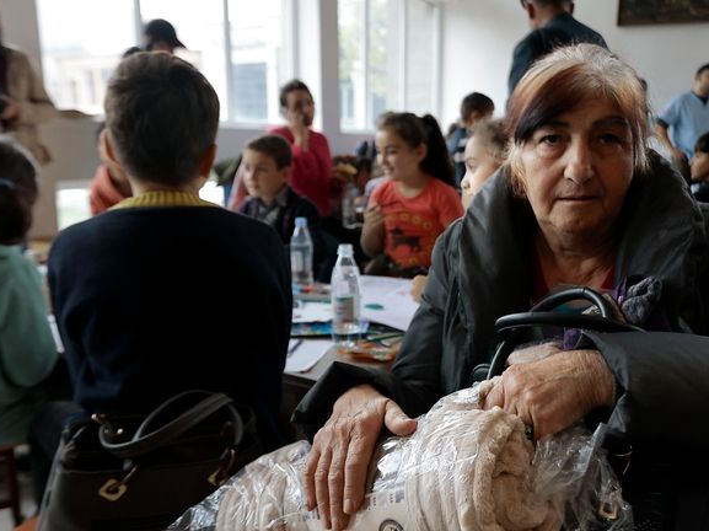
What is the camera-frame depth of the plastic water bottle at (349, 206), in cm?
425.2
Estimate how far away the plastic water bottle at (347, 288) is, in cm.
171.8
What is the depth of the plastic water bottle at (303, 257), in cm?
241.6
